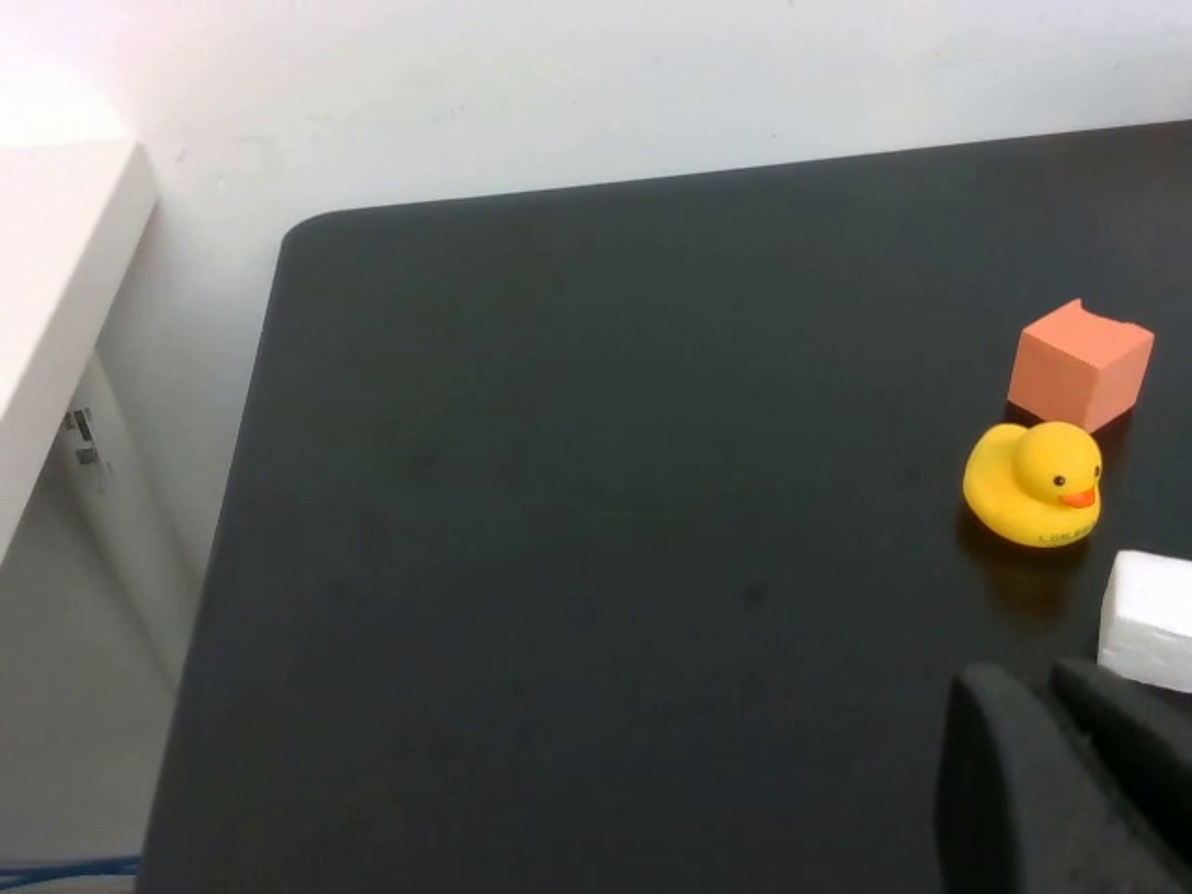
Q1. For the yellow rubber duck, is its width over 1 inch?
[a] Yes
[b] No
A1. a

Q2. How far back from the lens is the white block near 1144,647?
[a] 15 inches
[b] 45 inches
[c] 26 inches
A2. a

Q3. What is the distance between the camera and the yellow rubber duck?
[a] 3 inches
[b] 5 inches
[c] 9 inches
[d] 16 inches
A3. d

